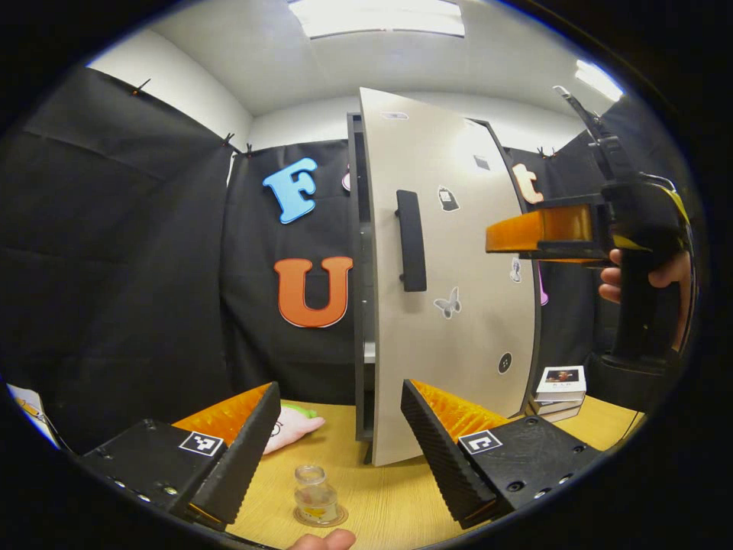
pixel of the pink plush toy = (291, 428)
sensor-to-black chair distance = Can't see any black chair
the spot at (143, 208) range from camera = 19.9 inches
